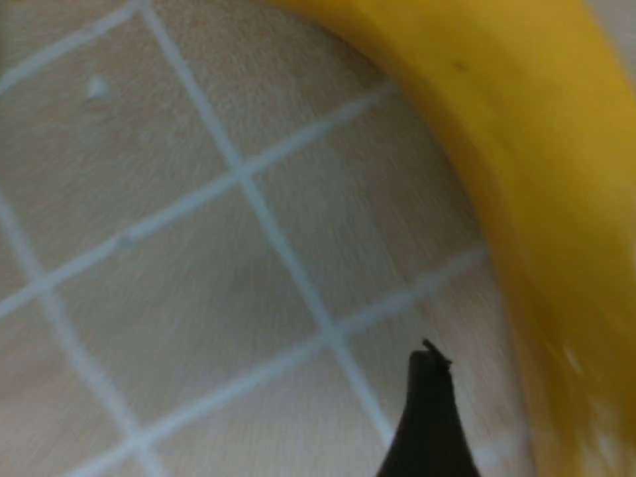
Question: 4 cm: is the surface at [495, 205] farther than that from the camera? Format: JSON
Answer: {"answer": true}

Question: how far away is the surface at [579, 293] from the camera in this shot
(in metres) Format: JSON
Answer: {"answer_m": 0.095}

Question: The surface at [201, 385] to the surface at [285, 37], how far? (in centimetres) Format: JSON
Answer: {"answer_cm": 7.1}

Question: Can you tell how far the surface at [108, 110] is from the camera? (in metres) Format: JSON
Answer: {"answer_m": 0.120}

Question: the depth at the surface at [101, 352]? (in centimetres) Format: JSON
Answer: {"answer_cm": 12.2}

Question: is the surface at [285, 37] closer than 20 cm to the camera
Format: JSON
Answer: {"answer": true}

